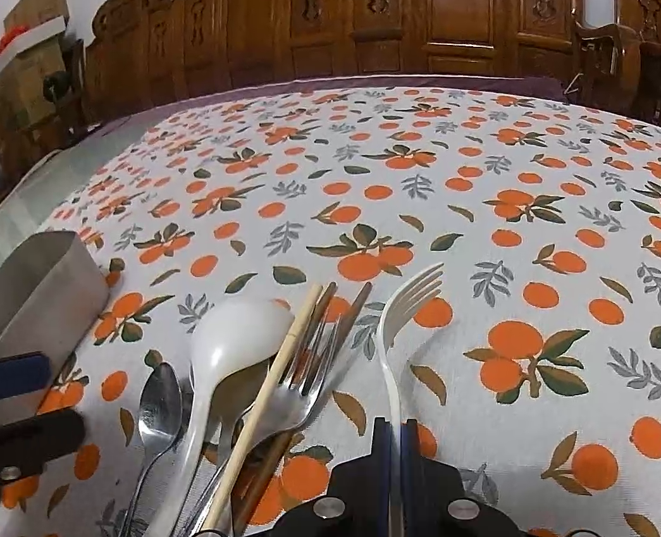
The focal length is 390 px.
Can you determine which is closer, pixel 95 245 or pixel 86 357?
pixel 86 357

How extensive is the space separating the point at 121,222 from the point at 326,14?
107.3 cm

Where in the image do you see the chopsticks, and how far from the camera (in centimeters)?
(262, 401), 14.5 centimeters

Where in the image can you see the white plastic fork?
(392, 318)

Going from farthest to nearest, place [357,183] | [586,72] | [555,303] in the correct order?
1. [586,72]
2. [357,183]
3. [555,303]

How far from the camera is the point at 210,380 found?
0.168 metres

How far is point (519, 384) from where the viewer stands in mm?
153

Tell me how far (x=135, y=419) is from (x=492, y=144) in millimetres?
364

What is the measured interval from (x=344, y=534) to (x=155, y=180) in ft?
1.460

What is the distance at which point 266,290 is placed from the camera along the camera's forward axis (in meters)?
0.231

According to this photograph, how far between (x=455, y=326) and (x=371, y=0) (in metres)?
1.200

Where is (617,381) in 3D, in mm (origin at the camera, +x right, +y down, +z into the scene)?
(134, 49, 141)

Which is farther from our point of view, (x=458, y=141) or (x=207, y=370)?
(x=458, y=141)

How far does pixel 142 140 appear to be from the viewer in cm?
60.2

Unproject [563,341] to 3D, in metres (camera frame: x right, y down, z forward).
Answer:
(0.114, 0.033, 0.164)

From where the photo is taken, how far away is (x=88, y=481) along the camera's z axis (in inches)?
6.01

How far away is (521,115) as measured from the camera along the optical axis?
0.405 m

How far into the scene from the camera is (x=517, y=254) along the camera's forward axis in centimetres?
21.7

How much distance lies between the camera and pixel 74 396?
198 mm
